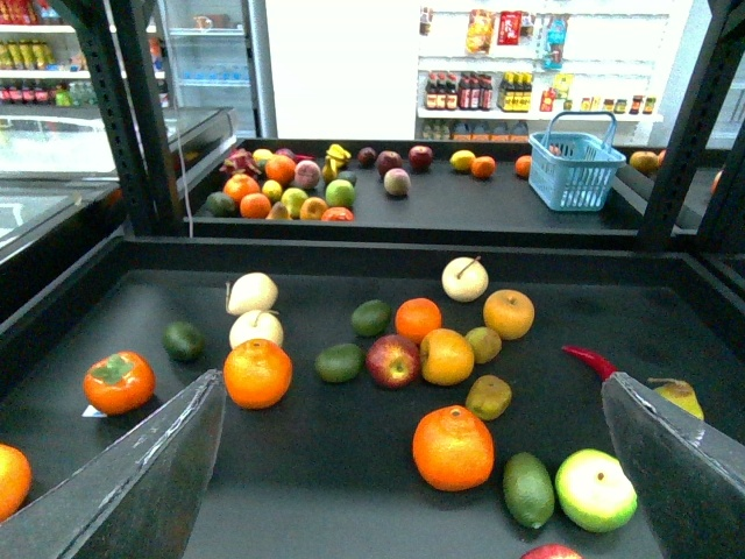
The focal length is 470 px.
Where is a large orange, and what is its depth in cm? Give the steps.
Pixel: (454, 443)
Edges: (439, 408), (466, 488)
Size in the image = √((466 - 439)² + (488 - 408)²) = 84 px
Real size ≈ 9.3 cm
Distance from the camera = focal length × real size / size in the image = 470 × 9.3 / 84 = 52.0 cm
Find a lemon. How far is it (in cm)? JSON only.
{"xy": [461, 160], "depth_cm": 157.0}
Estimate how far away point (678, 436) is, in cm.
7.8
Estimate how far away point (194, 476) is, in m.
0.086
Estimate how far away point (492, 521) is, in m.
0.526
